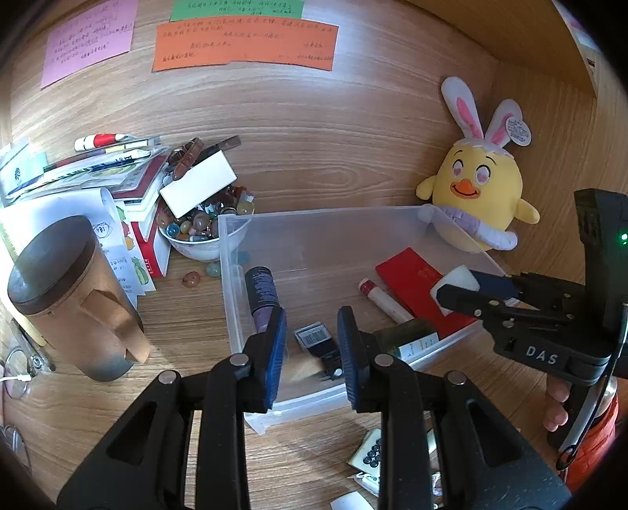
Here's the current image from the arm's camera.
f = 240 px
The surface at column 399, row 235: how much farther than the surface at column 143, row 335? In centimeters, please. Roughly 16.4 centimeters.
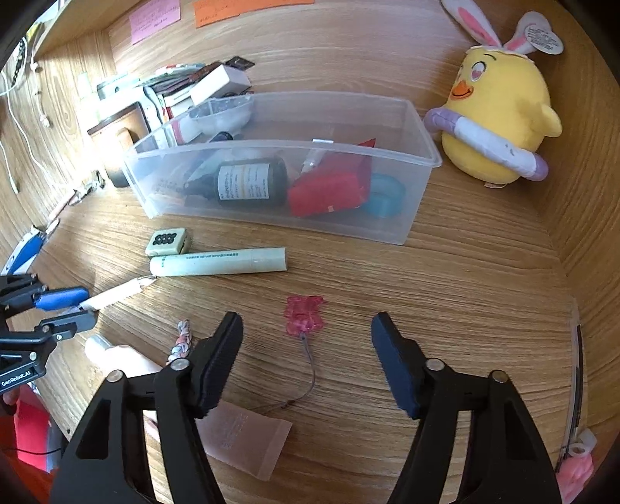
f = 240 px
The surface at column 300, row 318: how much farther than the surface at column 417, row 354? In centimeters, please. Roughly 5.7 centimeters.
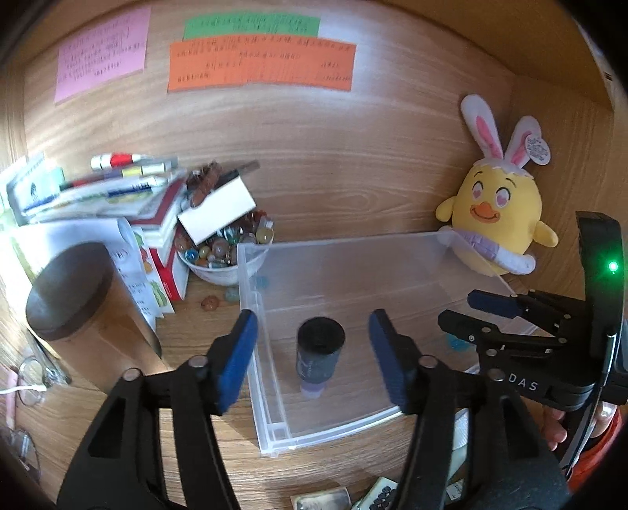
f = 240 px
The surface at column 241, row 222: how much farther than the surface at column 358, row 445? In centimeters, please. Roughly 11.0 centimeters.
